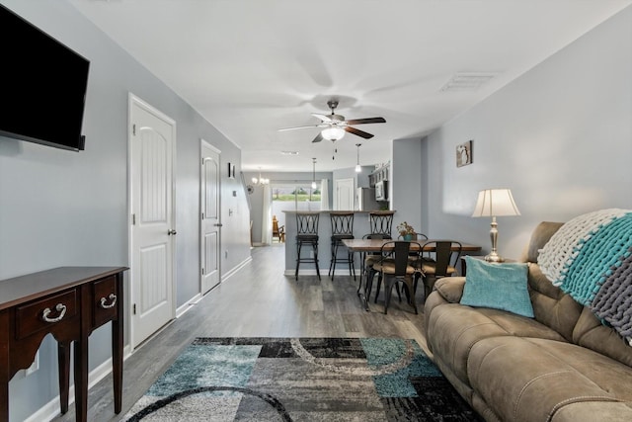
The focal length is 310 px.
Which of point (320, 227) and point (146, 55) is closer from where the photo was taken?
point (146, 55)

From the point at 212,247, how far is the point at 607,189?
4385 millimetres

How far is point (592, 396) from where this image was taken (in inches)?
44.5

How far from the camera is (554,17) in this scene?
2121 mm

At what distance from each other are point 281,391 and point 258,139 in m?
4.55

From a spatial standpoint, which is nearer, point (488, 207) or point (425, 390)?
point (425, 390)

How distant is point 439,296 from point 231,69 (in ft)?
8.64

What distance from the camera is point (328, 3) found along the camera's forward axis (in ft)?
6.47

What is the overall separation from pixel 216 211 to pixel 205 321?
6.51ft

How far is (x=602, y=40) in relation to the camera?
2189 millimetres

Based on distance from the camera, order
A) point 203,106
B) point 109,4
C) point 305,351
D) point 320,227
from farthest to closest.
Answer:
point 320,227
point 203,106
point 305,351
point 109,4

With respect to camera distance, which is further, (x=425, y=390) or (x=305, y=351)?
(x=305, y=351)

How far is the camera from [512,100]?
3162mm

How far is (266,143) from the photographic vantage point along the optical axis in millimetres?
6059

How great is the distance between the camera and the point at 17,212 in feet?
5.25

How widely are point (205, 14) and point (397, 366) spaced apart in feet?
9.13

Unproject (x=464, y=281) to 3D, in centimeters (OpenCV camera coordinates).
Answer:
(112, 53, 235)

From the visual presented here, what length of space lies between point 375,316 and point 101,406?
2465 mm

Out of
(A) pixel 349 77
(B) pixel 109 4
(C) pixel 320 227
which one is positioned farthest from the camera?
(C) pixel 320 227

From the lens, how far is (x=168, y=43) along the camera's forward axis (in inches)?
95.7

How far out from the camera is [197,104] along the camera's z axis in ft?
12.4

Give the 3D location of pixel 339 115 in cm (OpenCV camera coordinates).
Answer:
(28, -118, 382)

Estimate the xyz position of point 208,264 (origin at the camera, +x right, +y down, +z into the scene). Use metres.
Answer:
(-1.53, 0.76, 4.45)
